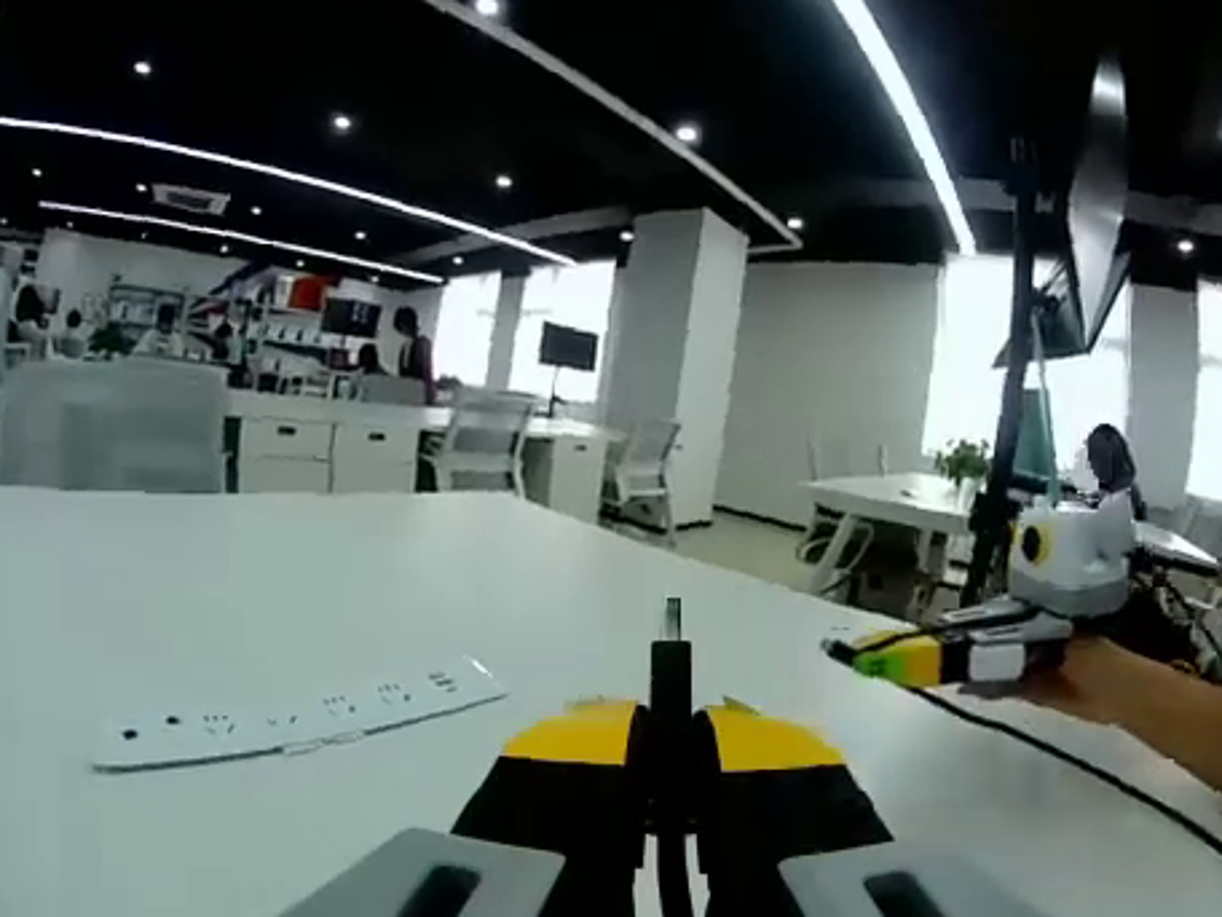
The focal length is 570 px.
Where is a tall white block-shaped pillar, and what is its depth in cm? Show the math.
Location: (679, 307)
Endpoints: (612, 357), (729, 372)
Span in the image = sqrt((729 - 612)^2 + (372 - 357)^2) = 118 px
Real span: about 98.3 cm
Depth = focal length * real span / span in the image = 570 * 98.3 / 118 = 474.8 cm
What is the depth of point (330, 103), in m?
3.156
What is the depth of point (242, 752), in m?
0.211
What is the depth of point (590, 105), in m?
3.368
